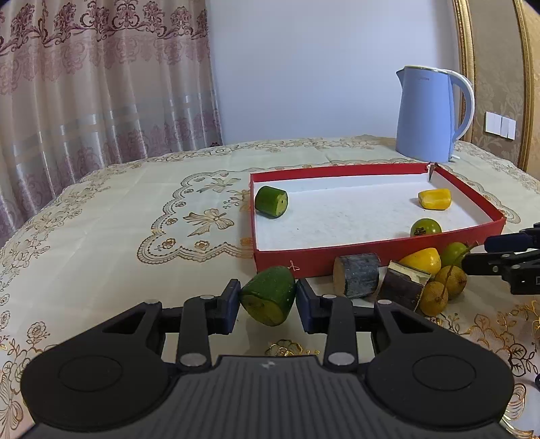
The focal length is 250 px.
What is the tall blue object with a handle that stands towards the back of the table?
It is a blue jug.
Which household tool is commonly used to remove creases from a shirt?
A clothes iron
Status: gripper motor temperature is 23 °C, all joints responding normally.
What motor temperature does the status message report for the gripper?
The reported gripper motor temperature is 23 °C.
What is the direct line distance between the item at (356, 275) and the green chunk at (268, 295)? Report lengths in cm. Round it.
8 centimeters
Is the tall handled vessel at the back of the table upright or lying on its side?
Standing upright
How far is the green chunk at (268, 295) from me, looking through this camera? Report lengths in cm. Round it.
13 centimeters
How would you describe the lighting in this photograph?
The scene is brightly and fairly evenly lit.
